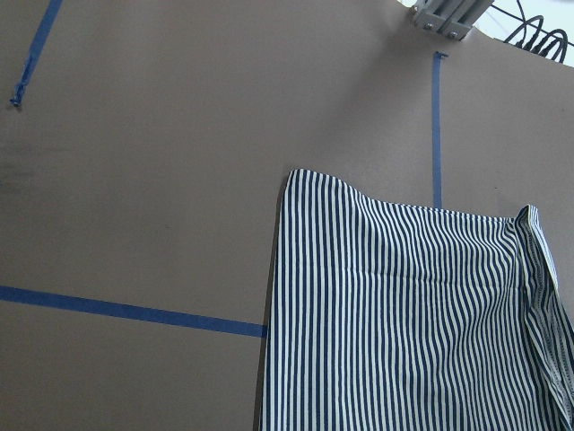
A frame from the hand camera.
Is the gap between the camera and pixel 317,270 smaller than 30 inches? True or false? -> True.
Is the gap between the camera and pixel 408,42 smaller than 10 inches? True or false? -> False.
Is the gap between the camera and pixel 541,285 smaller than 10 inches? True or false? -> False.
Is the gap between the camera and pixel 77,176 smaller than 8.1 inches? True or false? -> False.
Is the gap between the camera and pixel 334,123 smaller than 34 inches? True or false? -> True.
Is the gap between the camera and pixel 210,256 smaller than 31 inches? True or false? -> True.
How far does pixel 243,342 lie from the point of view of this shot? -> 13.2 inches.
If you stretched a string from pixel 317,270 straight to pixel 243,342, how long would it be? -> 3.4 inches.
